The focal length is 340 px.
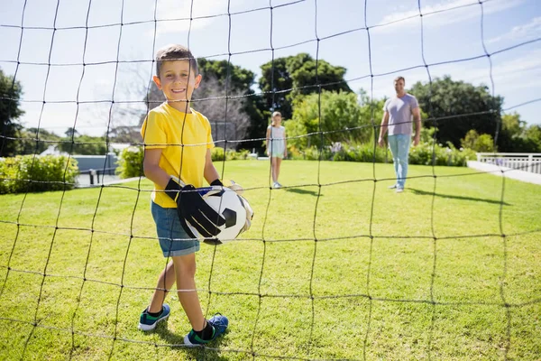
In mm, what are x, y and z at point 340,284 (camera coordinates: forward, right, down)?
(2133, 439, 654)

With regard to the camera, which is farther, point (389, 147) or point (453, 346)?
point (389, 147)

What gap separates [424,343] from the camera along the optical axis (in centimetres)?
159

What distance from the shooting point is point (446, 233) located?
126 inches

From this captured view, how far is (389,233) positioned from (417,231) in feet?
0.94

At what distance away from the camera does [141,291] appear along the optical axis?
213 cm

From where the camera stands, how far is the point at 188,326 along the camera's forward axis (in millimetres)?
1789

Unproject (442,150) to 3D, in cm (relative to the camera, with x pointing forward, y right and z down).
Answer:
(1290, 652, -115)

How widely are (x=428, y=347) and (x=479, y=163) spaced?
11.1 m

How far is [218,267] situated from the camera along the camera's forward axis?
2.44 metres

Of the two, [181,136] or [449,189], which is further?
[449,189]

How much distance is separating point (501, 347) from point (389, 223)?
6.65ft

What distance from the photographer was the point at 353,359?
150cm

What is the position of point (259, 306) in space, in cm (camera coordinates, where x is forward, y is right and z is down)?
(192, -6, 71)

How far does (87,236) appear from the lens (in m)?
3.21

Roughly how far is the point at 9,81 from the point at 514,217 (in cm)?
1608

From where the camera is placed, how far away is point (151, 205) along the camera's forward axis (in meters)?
1.70

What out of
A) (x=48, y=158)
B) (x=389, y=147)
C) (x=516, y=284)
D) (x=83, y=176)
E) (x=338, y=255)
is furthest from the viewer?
(x=83, y=176)

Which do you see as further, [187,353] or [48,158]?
[48,158]

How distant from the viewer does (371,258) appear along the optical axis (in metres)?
2.55

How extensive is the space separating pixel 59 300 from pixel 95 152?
2339cm

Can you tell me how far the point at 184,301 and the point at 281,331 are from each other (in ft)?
1.66

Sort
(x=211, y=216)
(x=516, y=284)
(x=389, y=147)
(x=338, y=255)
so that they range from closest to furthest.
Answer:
(x=211, y=216) → (x=516, y=284) → (x=338, y=255) → (x=389, y=147)
